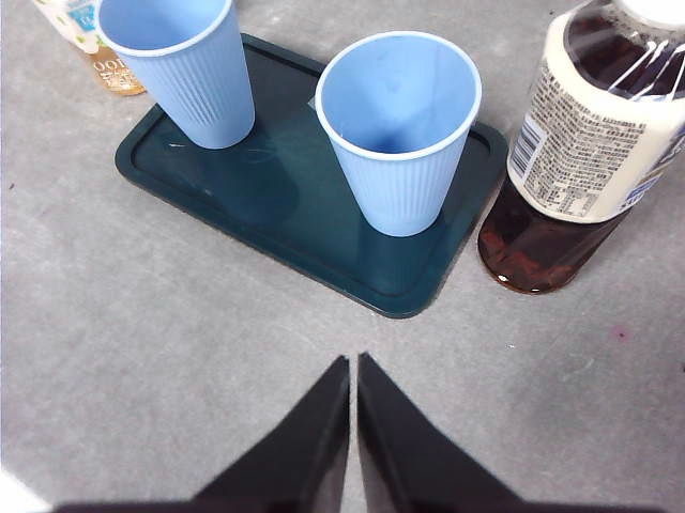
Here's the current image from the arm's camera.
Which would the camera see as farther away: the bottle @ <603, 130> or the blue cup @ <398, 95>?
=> the blue cup
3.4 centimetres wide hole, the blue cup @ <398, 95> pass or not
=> no
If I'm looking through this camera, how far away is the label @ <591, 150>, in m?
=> 0.180 metres
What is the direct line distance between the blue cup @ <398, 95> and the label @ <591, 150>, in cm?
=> 13.9 centimetres
